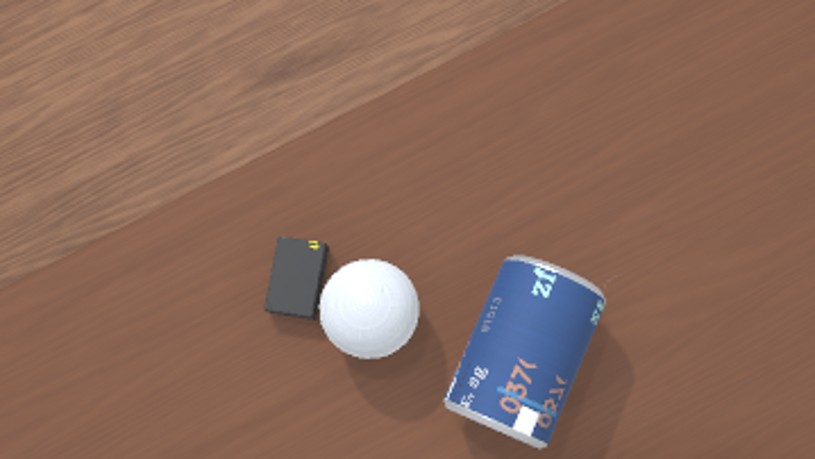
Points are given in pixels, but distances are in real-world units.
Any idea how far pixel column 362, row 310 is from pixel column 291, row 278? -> around 8 cm
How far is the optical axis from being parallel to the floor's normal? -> around 13 degrees
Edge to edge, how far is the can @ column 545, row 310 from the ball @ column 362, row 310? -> around 4 cm
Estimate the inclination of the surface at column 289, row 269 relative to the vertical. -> around 90 degrees
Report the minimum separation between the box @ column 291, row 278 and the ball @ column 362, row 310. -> around 1 cm
